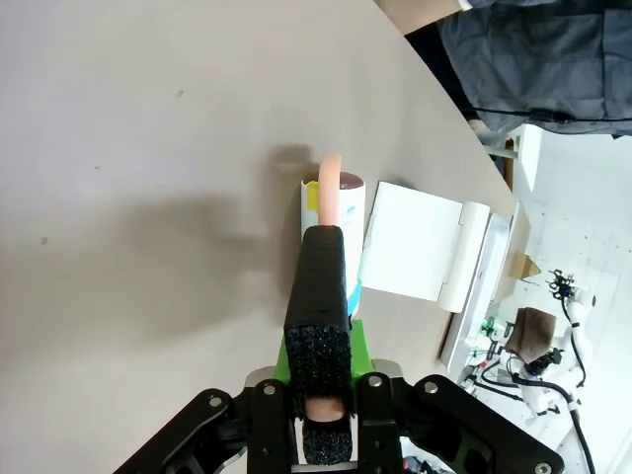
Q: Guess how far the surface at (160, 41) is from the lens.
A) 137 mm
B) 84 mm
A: A
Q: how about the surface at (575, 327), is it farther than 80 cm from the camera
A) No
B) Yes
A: B
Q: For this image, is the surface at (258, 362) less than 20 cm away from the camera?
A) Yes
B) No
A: B
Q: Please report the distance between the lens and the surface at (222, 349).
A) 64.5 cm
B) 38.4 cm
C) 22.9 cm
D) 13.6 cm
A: C
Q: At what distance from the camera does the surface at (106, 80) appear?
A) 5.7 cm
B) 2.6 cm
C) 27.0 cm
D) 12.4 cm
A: D
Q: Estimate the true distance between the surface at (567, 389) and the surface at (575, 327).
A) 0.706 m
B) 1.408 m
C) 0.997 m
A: C
